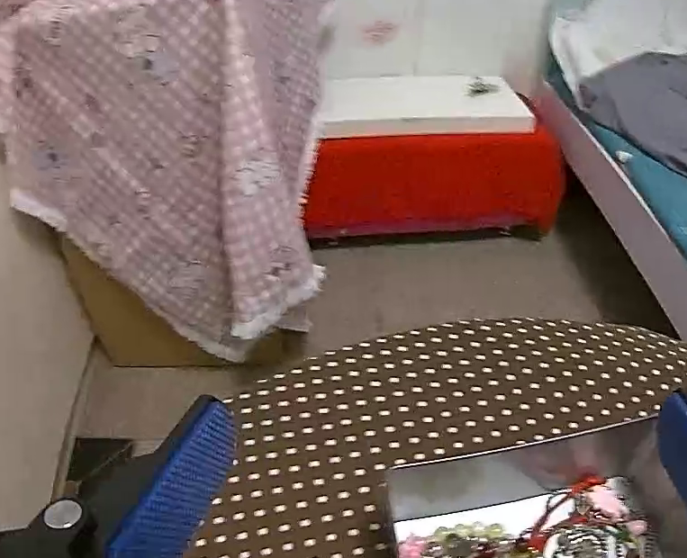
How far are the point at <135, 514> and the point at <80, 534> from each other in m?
About 0.01m, straight-line.
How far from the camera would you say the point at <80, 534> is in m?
0.07m.
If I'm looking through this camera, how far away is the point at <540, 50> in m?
Close to 1.50m.
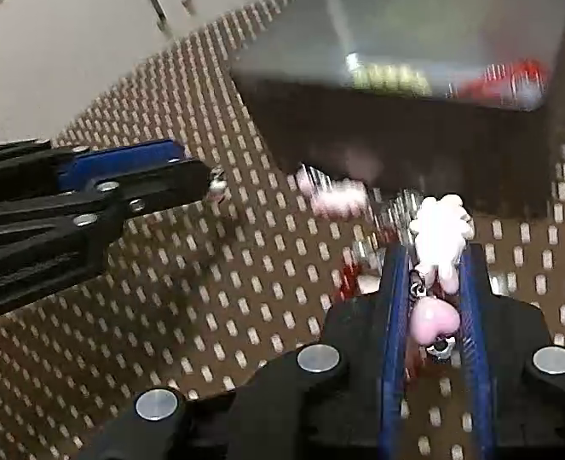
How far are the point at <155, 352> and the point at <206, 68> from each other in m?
About 0.21m, straight-line.
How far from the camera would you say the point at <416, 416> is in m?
0.18m.
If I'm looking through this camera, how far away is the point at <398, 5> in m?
Close to 0.21m.
